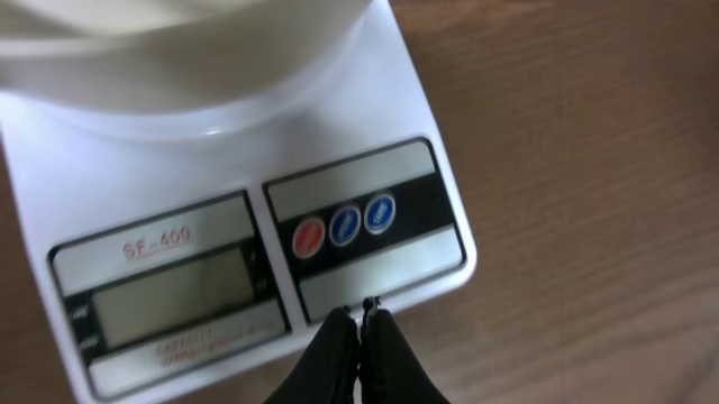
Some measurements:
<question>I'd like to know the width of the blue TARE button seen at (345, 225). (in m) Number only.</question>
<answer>0.012</answer>
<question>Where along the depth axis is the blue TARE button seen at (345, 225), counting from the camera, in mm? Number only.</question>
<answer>140</answer>
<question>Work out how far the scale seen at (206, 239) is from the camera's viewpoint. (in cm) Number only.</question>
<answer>13.1</answer>
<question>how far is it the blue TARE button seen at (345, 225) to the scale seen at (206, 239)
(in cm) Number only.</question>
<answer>5.1</answer>
